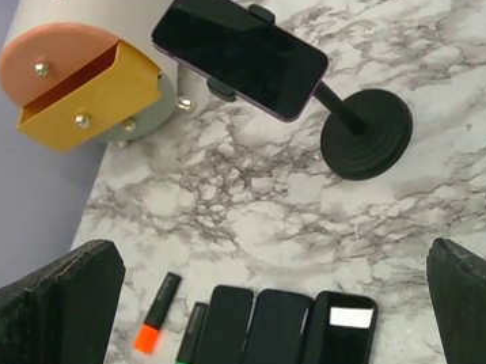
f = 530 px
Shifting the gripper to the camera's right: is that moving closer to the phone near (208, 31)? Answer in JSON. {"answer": "no"}
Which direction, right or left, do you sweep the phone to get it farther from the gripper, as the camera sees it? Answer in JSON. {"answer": "left"}
